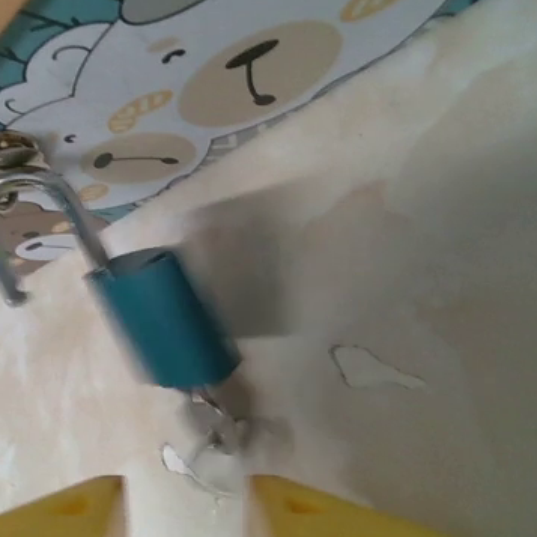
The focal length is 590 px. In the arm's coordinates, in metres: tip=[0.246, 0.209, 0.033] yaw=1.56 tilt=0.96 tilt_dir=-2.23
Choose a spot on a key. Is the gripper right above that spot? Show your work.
Key: pixel (211, 439)
Spot straight below the gripper: (282, 478)
Gap right in the image: about -0.016 m
Gap up in the image: about 0.005 m
Image right, in the arm's axes = (cos(yaw), sin(yaw)) = (cos(1.56), sin(1.56)) = (0.011, 1.000)
Image up, in the arm's axes = (-sin(yaw), cos(yaw)) = (-1.000, 0.011)
Move = gap right * image right + gap up * image up = -0.016 * (0.011, 1.000) + 0.005 * (-1.000, 0.011) = (-0.005, -0.016) m
Goal = tip + move = (0.246, 0.209) + (-0.005, -0.016) = (0.241, 0.193) m
Distance to move = sqrt((-0.005)^2 + (-0.016)^2) = 0.017 m
Lined up (within 0.02 m)? 0.017 < 0.02, so yes
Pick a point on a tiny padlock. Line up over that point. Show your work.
Tiny padlock: pixel (161, 318)
Spot straight below the gripper: (282, 478)
Gap right in the image: about -0.006 m
Gap up in the image: about 0.029 m
Image right, in the arm's axes = (cos(yaw), sin(yaw)) = (cos(1.56), sin(1.56)) = (0.011, 1.000)
Image up, in the arm's axes = (-sin(yaw), cos(yaw)) = (-1.000, 0.011)
Move = gap right * image right + gap up * image up = -0.006 * (0.011, 1.000) + 0.029 * (-1.000, 0.011) = (-0.029, -0.006) m
Goal = tip + move = (0.246, 0.209) + (-0.029, -0.006) = (0.217, 0.203) m
Distance to move = sqrt((-0.029)^2 + (-0.006)^2) = 0.030 m
Lined up already (within 0.02 m)? 0.030 >= 0.02, so no
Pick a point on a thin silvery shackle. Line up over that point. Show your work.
Thin silvery shackle: pixel (36, 223)
Spot straight below the gripper: (282, 478)
Gap right in the image: about -0.053 m
Gap up in the image: about 0.051 m
Image right, in the arm's axes = (cos(yaw), sin(yaw)) = (cos(1.56), sin(1.56)) = (0.011, 1.000)
Image up, in the arm's axes = (-sin(yaw), cos(yaw)) = (-1.000, 0.011)
Move = gap right * image right + gap up * image up = -0.053 * (0.011, 1.000) + 0.051 * (-1.000, 0.011) = (-0.052, -0.052) m
Goal = tip + move = (0.246, 0.209) + (-0.052, -0.052) = (0.194, 0.157) m
Distance to move = sqrt((-0.052)^2 + (-0.052)^2) = 0.074 m
Lined up already (within 0.02 m)? 0.074 >= 0.02, so no
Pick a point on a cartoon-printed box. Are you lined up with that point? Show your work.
Cartoon-printed box: pixel (199, 20)
Spot straight below the gripper: (282, 478)
Gap right in the image: about 0.015 m, ignoring height (the point only appears left of the landing spot because of the viewpoint)
Gap up in the image: about 0.069 m
Image right, in the arm's axes = (cos(yaw), sin(yaw)) = (cos(1.56), sin(1.56)) = (0.011, 1.000)
Image up, in the arm's axes = (-sin(yaw), cos(yaw)) = (-1.000, 0.011)
Move = gap right * image right + gap up * image up = 0.015 * (0.011, 1.000) + 0.069 * (-1.000, 0.011) = (-0.069, 0.016) m
Goal = tip + move = (0.246, 0.209) + (-0.069, 0.016) = (0.177, 0.225) m
Distance to move = sqrt((-0.069)^2 + 0.016^2) = 0.071 m
Lined up (within 0.02 m)? 0.071 >= 0.02, so no
